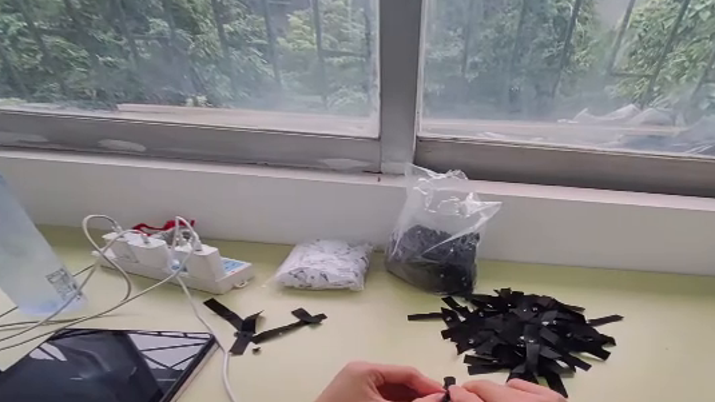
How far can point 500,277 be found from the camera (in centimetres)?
65.5

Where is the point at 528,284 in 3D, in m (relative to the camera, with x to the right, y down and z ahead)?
(0.276, 0.170, 0.630)

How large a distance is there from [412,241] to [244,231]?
392 millimetres

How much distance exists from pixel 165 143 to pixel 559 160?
63.2 centimetres

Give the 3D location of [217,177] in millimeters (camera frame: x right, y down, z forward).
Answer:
(-234, -43, 828)

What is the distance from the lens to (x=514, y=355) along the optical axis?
1.293 feet

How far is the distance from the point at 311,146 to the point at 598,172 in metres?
0.487

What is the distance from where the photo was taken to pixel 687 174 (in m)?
0.667

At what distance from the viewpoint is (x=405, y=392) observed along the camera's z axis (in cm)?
30.3

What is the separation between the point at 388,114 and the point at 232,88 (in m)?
4.662

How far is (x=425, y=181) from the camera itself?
1.648 feet

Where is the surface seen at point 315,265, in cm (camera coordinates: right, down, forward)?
(-5.7, 11.3, 57.6)

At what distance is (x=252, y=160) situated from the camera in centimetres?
74.5

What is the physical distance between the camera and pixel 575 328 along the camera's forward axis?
43.3cm

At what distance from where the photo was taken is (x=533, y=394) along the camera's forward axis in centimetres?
24.4

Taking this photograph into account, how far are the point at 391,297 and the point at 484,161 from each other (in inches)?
14.83

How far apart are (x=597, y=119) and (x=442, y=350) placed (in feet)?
2.468

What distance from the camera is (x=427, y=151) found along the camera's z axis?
0.737m
